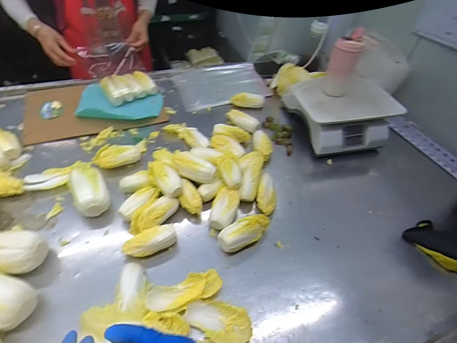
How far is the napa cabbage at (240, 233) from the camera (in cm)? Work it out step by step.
Edges: (219, 245), (269, 219)
True span ~ 12.5 cm
Span in pixels = sqrt((269 - 219)**2 + (245 - 219)**2) = 56 px
Focal length ~ 280 px
Depth = focal length * true span / span in pixels = 280 * 12.5 / 56 = 62.5 cm
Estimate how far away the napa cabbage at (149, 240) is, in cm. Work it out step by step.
Edges: (123, 253), (175, 230)
True span ~ 12.0 cm
Span in pixels = sqrt((175 - 123)**2 + (253 - 230)**2) = 57 px
Depth = focal length * true span / span in pixels = 280 * 12.0 / 57 = 58.9 cm
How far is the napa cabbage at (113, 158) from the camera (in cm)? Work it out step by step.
Edges: (92, 158), (141, 156)
True span ~ 13.3 cm
Span in pixels = sqrt((141 - 92)**2 + (158 - 156)**2) = 49 px
Depth = focal length * true span / span in pixels = 280 * 13.3 / 49 = 76.0 cm
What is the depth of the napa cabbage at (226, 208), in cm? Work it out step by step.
Edges: (227, 187), (216, 230)
True span ~ 10.6 cm
Span in pixels = sqrt((227 - 216)**2 + (230 - 187)**2) = 44 px
Depth = focal length * true span / span in pixels = 280 * 10.6 / 44 = 67.5 cm
